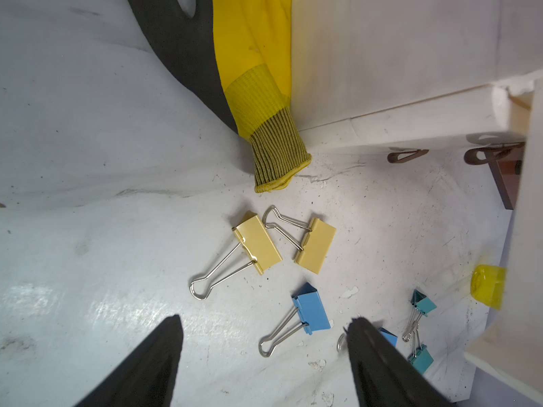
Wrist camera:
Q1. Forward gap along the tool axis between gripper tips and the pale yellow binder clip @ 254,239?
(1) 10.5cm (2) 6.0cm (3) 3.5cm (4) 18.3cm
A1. 1

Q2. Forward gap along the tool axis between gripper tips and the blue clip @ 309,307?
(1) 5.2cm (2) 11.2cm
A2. 2

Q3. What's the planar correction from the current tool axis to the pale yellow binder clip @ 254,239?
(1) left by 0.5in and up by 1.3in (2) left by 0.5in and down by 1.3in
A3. 2

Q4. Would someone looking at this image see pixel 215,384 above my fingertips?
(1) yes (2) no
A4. 2

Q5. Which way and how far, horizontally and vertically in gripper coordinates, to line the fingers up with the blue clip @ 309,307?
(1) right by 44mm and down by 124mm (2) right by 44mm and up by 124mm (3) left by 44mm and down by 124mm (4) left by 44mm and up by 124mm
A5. 1

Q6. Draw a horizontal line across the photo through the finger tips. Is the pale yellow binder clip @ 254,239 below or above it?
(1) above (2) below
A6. 1

